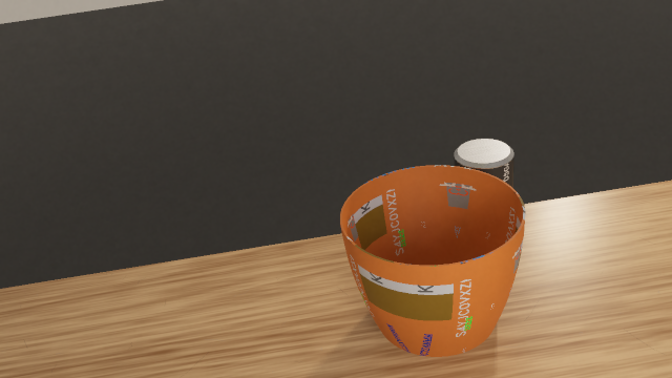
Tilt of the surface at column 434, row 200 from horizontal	82°
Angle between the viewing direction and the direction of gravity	59°
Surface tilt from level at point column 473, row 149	0°
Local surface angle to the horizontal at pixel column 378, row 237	79°
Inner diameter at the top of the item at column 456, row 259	7 in
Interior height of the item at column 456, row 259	5 in
